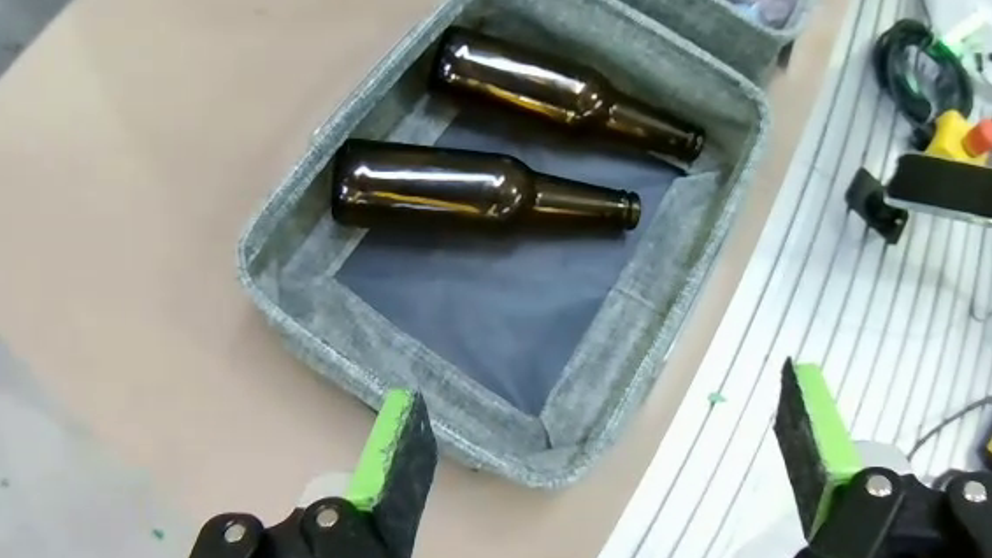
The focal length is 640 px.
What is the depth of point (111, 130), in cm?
42.4
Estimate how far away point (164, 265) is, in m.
0.392
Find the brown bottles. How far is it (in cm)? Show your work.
Pixel: (481, 188)
Opposite edges: (486, 223), (487, 153)
Size in the image = sqrt((487 - 486)**2 + (223 - 153)**2) = 70 px
Real size ~ 4.2 cm
Depth = focal length * real size / size in the image = 640 * 4.2 / 70 = 38.4 cm
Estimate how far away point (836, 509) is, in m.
0.085
